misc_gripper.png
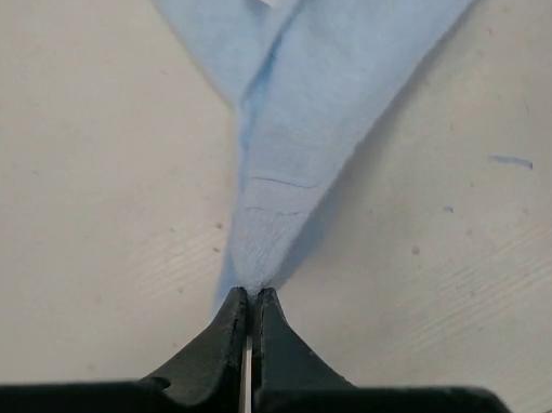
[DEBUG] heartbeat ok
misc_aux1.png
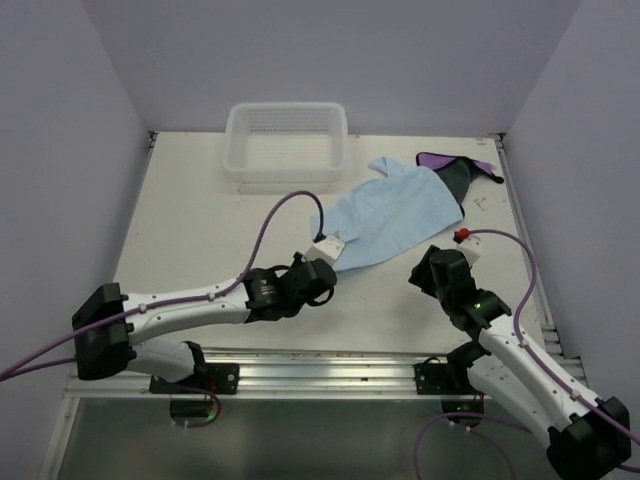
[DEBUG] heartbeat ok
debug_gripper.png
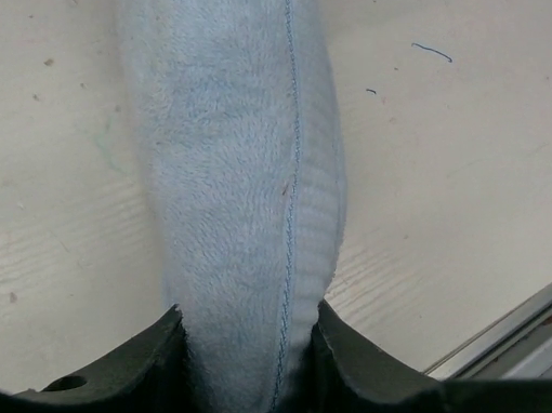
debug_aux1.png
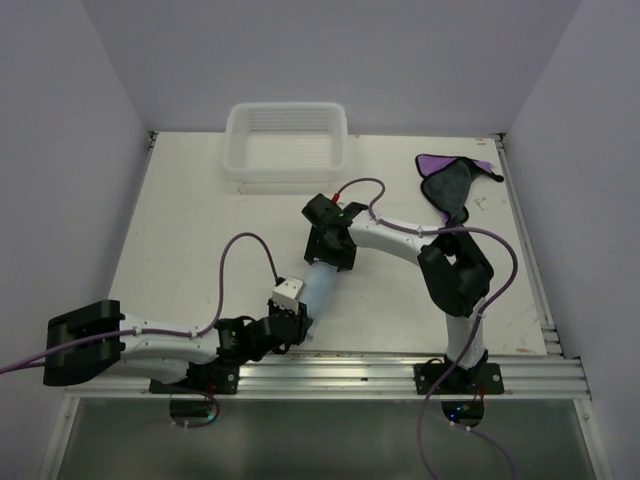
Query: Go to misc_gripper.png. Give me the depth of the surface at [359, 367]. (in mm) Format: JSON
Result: {"value_mm": 251}
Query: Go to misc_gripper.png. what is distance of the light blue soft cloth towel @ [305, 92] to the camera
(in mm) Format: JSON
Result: {"value_mm": 256}
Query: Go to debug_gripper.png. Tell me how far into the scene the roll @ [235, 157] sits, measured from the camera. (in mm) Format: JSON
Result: {"value_mm": 103}
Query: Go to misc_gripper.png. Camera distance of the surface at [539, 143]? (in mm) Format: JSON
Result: {"value_mm": 241}
